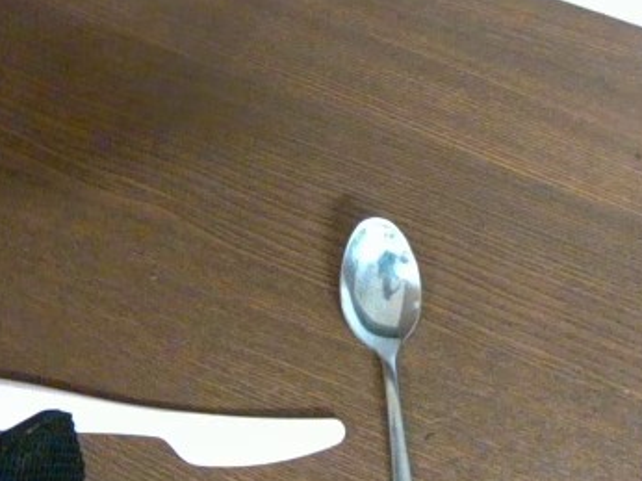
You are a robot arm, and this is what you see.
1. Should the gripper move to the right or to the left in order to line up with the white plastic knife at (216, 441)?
Left.
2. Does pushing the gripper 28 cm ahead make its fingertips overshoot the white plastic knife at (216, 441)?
Yes.
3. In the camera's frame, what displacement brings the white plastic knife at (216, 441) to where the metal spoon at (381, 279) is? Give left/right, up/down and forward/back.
7.6 cm right, then 7.2 cm up, then 2.0 cm forward.
